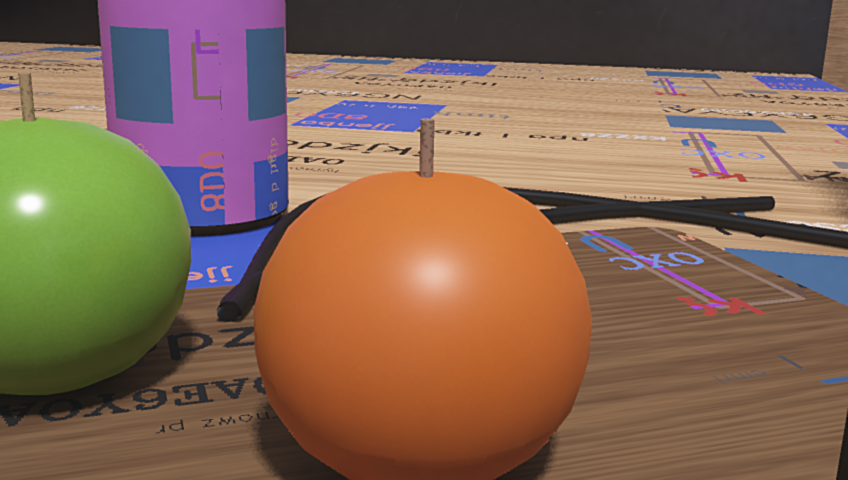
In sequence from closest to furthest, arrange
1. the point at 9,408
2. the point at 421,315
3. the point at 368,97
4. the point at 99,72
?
the point at 421,315 < the point at 9,408 < the point at 368,97 < the point at 99,72

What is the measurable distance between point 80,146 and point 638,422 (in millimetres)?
131

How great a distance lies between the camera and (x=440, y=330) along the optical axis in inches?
5.53

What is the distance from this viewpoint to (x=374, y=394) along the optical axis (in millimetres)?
142

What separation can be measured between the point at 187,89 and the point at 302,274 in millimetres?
181

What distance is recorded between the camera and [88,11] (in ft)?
3.673

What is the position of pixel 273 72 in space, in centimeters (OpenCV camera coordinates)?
(-5.4, -6.0, 32.9)

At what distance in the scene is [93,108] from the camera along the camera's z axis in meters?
0.624

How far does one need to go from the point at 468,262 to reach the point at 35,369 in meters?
0.096

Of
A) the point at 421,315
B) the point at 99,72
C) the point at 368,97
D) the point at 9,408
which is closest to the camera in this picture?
the point at 421,315

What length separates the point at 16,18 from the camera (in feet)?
3.739

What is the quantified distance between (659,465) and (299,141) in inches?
14.70

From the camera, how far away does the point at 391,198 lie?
0.153 metres

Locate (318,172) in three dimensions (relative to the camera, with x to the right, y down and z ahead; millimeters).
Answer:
(-51, -32, 440)

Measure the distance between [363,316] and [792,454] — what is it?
0.100 metres

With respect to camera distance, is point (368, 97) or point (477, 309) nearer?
point (477, 309)

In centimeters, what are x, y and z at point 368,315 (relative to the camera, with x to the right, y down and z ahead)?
(-0.9, 1.2, 14.2)

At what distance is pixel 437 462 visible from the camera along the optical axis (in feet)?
0.484

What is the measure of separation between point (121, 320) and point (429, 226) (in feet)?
0.251

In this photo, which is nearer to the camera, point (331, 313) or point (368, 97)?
point (331, 313)

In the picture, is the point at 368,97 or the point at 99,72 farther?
the point at 99,72

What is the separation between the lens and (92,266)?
0.590ft

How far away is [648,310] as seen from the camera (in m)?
0.266
